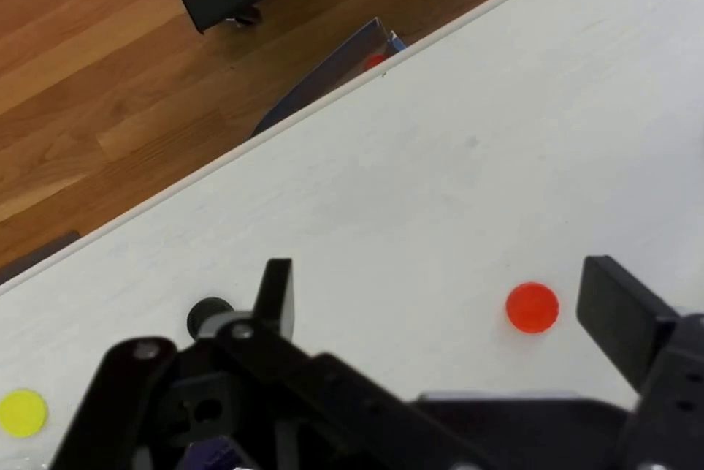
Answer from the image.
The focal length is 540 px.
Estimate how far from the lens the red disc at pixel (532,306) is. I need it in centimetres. 34.1 centimetres
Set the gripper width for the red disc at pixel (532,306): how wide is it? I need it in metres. 0.033 metres
